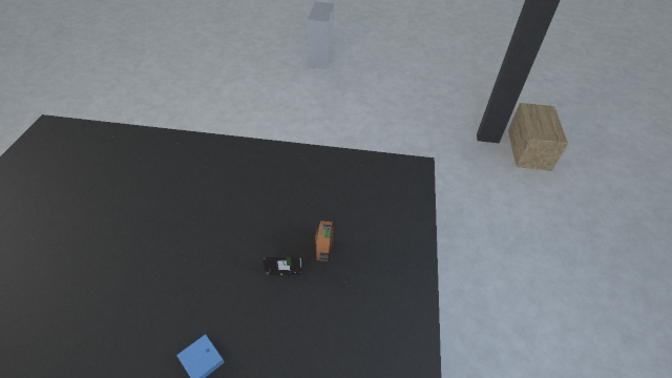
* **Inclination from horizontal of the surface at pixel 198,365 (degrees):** 0
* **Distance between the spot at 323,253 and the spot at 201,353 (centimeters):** 29.5
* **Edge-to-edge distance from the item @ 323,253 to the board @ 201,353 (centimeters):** 25.6
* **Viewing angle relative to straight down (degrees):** 42
